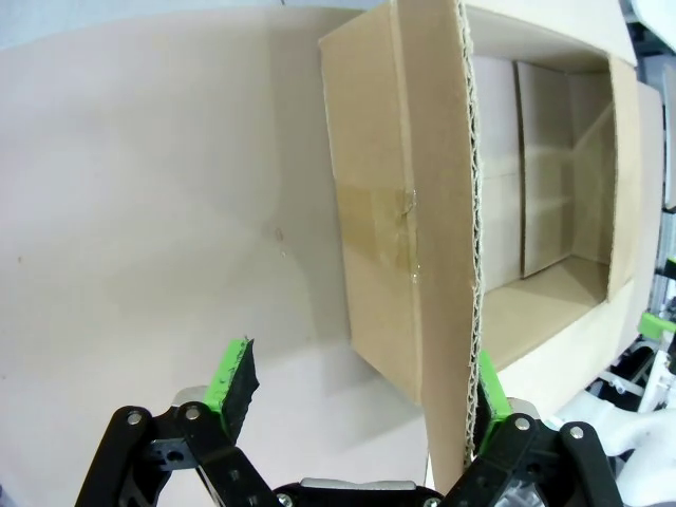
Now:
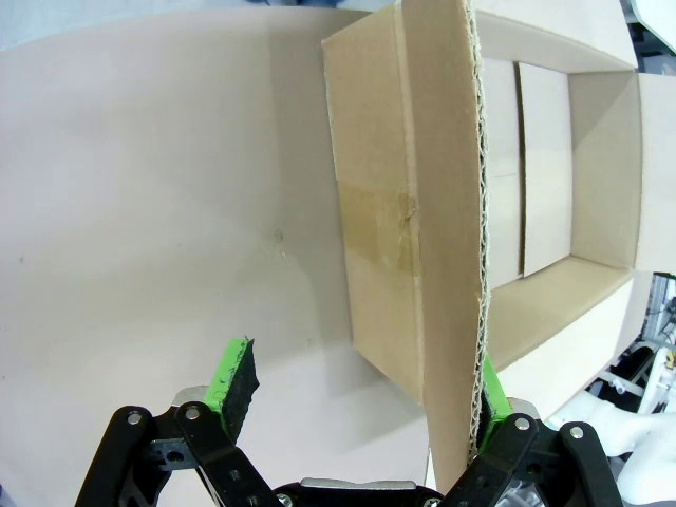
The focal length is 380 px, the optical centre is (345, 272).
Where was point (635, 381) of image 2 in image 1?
[635, 381]
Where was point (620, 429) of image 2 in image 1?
[620, 429]
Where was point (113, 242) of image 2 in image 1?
[112, 241]
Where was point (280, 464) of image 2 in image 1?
[281, 462]
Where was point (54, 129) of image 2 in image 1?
[53, 128]
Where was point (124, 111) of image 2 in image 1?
[122, 110]
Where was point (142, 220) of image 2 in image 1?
[140, 218]
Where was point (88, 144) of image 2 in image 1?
[87, 142]
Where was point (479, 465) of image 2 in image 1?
on the gripper
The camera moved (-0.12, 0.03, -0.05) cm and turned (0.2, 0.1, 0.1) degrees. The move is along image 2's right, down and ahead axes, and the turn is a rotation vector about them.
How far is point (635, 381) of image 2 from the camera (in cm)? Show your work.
In image 1: (635, 381)
Lens distortion: too large to triangulate
Estimated depth ≈ 183.7 cm
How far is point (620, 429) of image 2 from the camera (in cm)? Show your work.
In image 1: (620, 429)
Lens distortion: too large to triangulate
Estimated depth ≈ 63.8 cm
